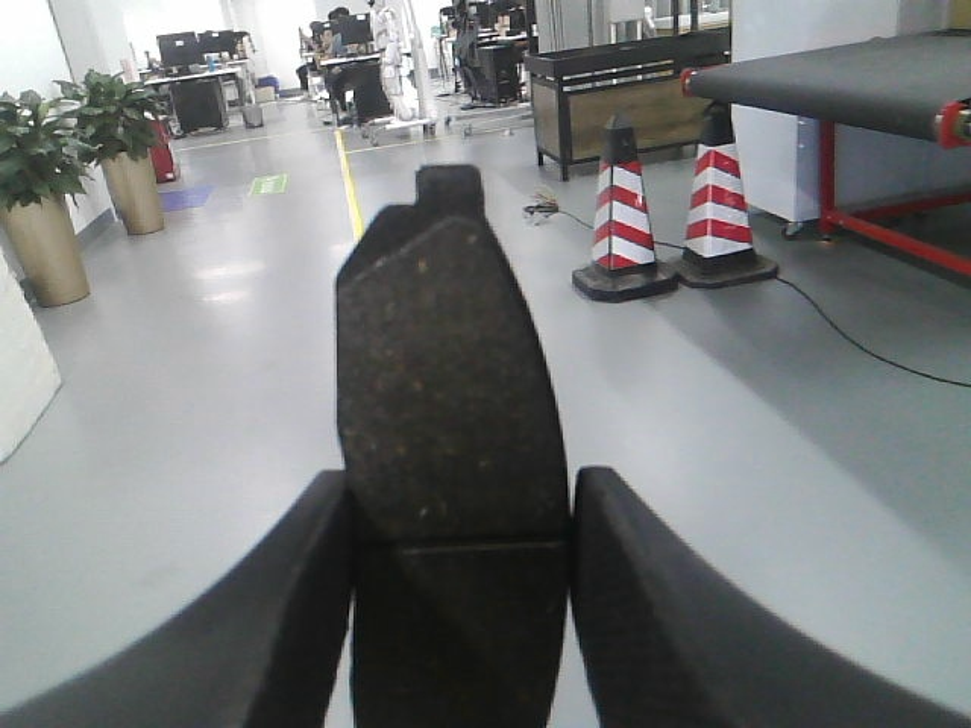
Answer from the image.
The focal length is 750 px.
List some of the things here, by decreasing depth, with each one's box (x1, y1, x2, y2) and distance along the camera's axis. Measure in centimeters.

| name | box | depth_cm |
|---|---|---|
| red white traffic cone | [677, 102, 778, 288] | 285.6 |
| red white traffic cone | [572, 115, 677, 302] | 285.4 |
| black office chair | [572, 469, 971, 728] | 8.2 |
| black office chair | [0, 472, 352, 728] | 7.8 |

